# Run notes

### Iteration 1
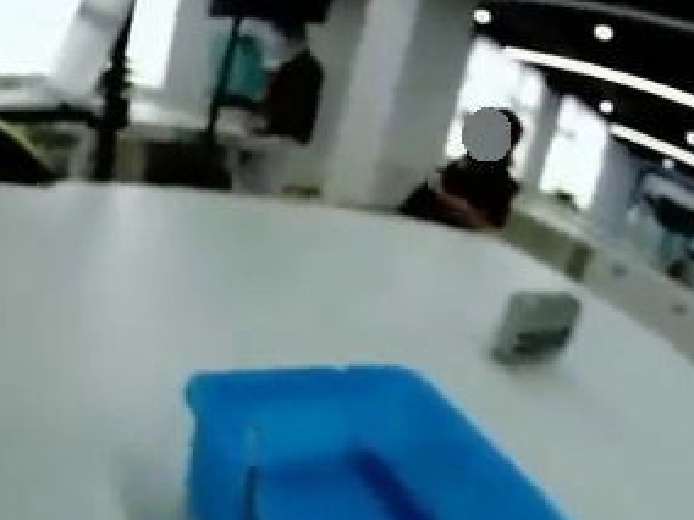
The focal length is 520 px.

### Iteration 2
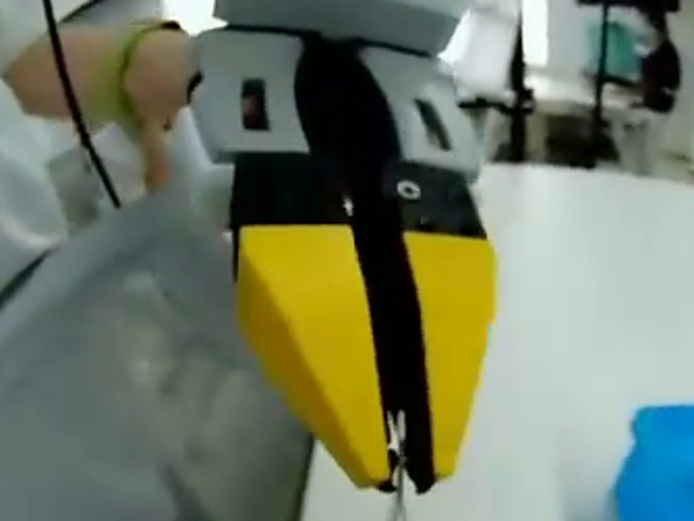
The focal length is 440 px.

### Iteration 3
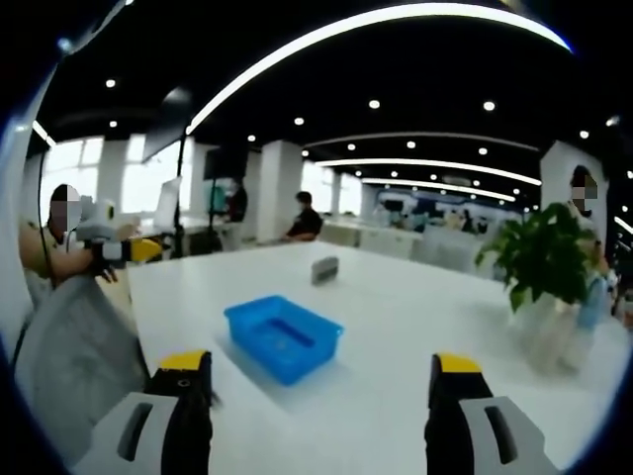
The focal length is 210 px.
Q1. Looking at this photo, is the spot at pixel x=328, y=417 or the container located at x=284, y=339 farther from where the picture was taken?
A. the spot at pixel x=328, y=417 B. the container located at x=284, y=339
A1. B.

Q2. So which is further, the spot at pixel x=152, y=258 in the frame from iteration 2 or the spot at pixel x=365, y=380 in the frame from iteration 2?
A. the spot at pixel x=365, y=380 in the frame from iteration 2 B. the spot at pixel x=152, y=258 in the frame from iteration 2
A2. B.

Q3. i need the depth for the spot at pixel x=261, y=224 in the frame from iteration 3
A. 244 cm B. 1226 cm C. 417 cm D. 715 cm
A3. C.

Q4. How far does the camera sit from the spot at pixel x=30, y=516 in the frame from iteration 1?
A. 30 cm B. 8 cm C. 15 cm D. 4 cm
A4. C.

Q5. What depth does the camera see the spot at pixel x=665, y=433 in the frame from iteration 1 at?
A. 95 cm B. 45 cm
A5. B.

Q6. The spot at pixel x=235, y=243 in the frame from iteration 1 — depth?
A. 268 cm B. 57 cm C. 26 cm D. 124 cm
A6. B.

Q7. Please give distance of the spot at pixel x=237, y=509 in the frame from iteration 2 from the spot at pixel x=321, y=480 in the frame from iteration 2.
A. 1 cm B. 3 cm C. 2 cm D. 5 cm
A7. D.

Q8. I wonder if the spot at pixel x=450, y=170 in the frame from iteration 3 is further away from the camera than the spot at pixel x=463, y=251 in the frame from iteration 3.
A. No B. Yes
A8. B.

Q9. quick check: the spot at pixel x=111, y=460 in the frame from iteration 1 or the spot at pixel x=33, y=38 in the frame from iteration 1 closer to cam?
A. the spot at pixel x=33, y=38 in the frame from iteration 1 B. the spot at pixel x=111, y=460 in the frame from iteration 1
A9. B.

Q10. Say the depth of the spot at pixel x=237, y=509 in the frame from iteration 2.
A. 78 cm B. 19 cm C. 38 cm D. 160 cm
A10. B.

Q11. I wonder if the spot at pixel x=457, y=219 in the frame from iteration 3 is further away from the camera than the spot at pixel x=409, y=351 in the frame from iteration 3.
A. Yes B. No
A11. A.

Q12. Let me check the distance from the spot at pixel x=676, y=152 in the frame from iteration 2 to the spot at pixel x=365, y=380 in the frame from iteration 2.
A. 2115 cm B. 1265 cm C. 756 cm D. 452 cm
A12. D.

